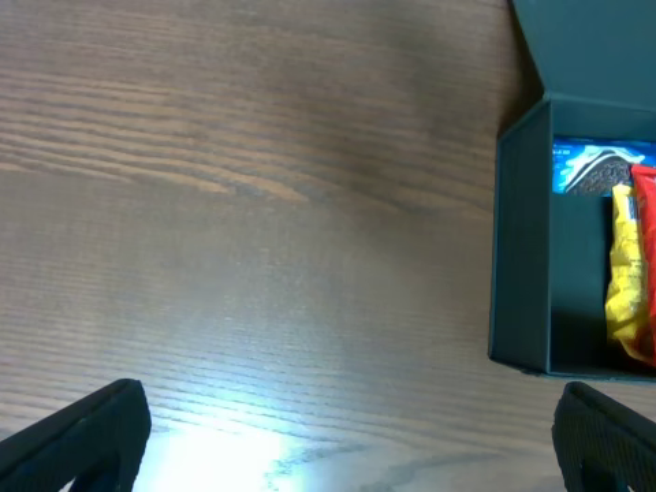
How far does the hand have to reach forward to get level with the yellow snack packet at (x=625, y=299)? About 206 mm, forward only.
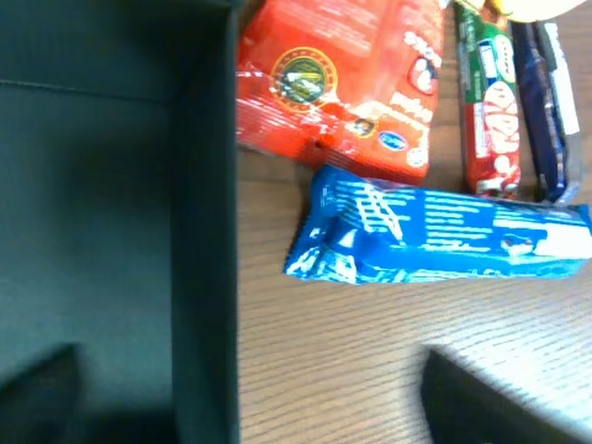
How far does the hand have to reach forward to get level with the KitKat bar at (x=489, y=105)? About 164 mm, forward only.
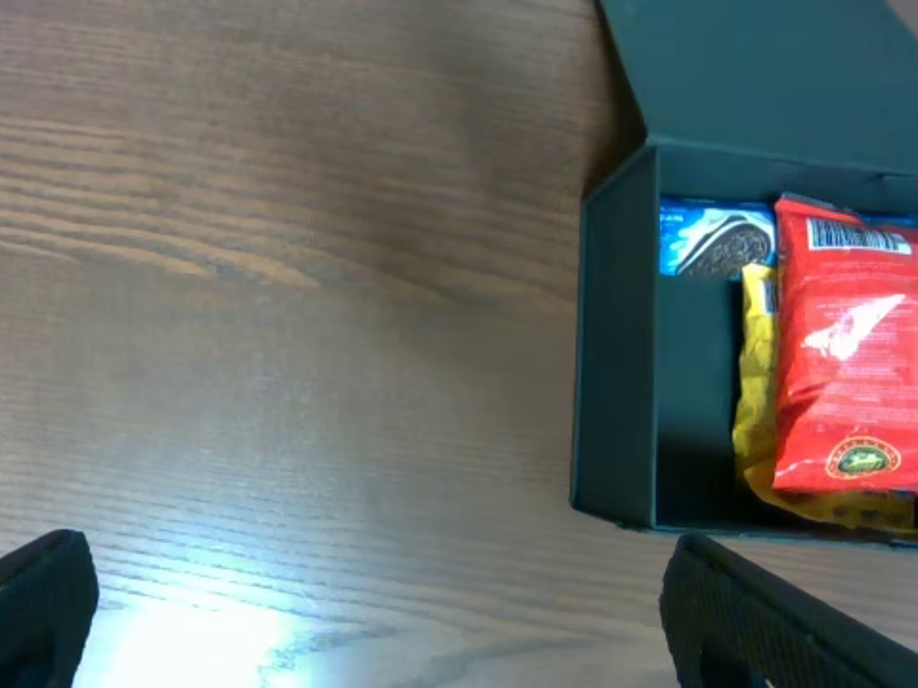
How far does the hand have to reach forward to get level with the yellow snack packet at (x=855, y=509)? About 178 mm, forward only.
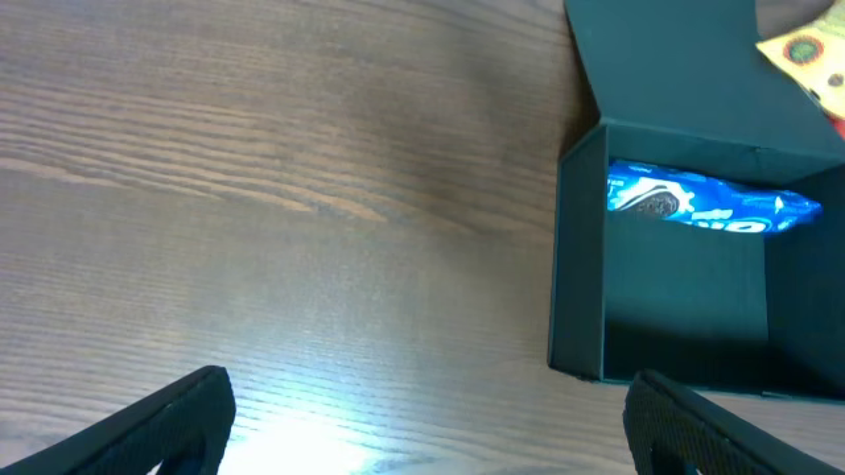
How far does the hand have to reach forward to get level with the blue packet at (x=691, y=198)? About 244 mm, forward only.
